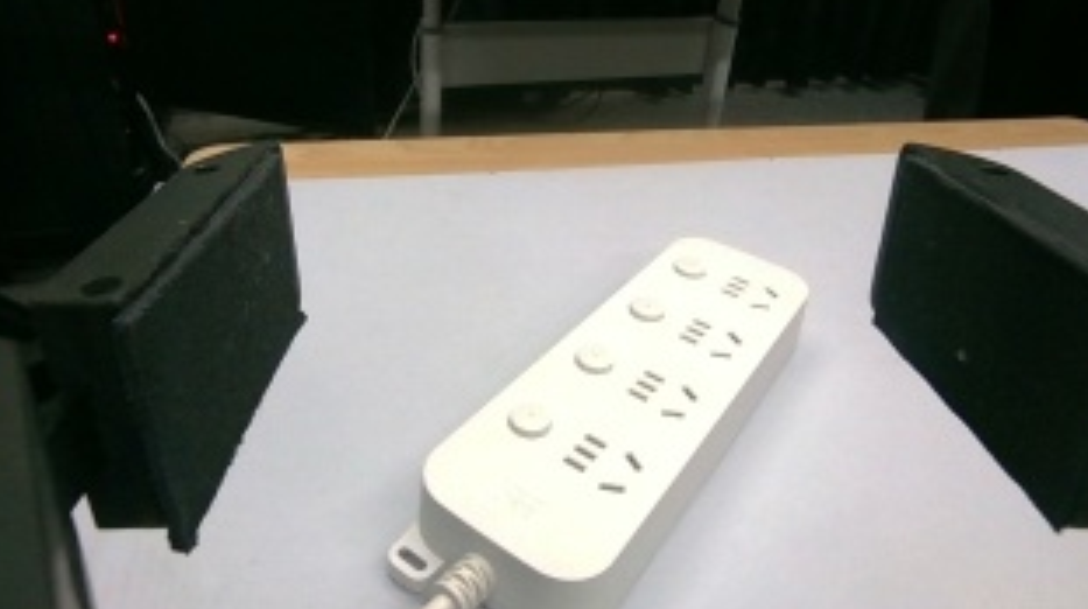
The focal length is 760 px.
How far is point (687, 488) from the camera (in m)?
0.260
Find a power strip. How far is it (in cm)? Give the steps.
Position in the image: (613, 414)
Opposite edges: (522, 376), (694, 495)
Span in the image = √((694 − 522)² + (495 − 376)²) = 209 px
Actual span ≈ 7.3 cm
Distance = focal length × actual span / span in the image = 760 × 7.3 / 209 = 26.5 cm
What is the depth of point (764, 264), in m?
0.366
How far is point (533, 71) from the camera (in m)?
1.976
